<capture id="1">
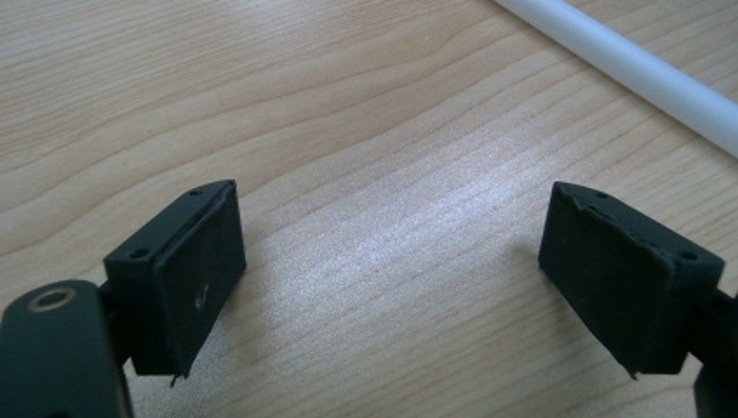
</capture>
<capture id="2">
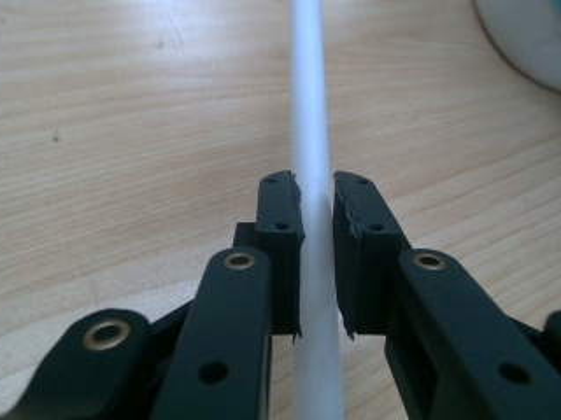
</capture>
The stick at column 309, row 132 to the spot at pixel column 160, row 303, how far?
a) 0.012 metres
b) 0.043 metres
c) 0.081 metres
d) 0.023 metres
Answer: c)
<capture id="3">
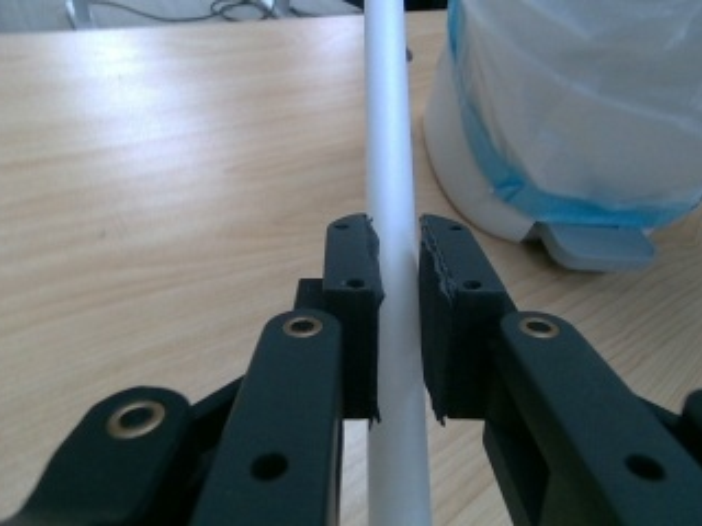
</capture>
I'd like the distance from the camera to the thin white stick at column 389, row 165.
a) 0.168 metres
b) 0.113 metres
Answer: b)
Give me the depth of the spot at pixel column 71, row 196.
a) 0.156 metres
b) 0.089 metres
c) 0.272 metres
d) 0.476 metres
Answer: c)
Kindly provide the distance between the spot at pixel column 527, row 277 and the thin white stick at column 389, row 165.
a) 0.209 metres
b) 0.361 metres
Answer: a)
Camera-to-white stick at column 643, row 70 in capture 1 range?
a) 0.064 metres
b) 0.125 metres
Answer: b)
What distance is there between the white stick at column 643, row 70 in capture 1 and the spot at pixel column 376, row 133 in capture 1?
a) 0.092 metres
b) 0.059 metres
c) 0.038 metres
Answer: a)
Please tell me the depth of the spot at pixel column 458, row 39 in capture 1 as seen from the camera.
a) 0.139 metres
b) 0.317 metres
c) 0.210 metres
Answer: a)
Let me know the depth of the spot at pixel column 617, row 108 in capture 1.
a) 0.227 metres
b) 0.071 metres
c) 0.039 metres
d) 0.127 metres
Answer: d)
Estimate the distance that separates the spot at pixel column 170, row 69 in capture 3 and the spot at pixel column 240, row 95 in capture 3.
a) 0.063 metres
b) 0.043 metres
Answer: a)
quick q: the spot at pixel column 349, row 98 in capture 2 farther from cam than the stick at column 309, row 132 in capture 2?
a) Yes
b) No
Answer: a)
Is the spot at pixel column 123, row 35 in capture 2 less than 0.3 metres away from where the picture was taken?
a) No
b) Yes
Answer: b)
